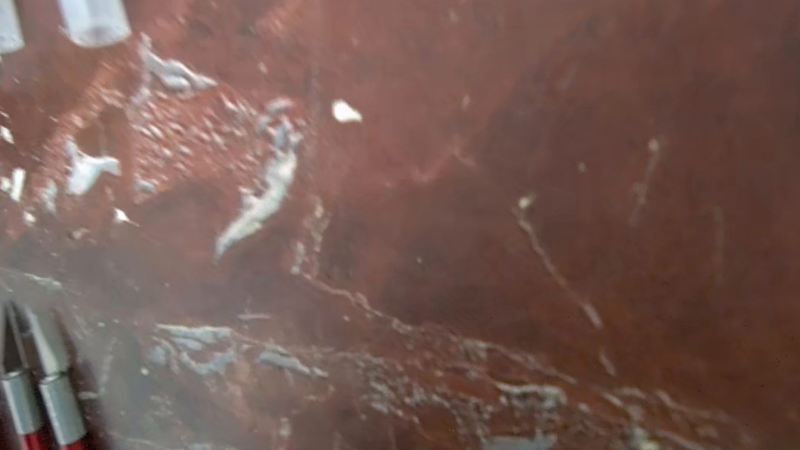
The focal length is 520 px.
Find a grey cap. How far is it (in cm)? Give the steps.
Position in the image: (61, 404)
Opposite edges: (52, 377), (74, 442)
Span in pixels = √((74 − 52)² + (442 − 377)²) = 69 px
Real span ≈ 2.1 cm
Distance = focal length × real span / span in pixels = 520 × 2.1 / 69 = 15.8 cm
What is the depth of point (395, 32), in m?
0.09
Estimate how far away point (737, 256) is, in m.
0.07
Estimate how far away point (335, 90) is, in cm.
9.4
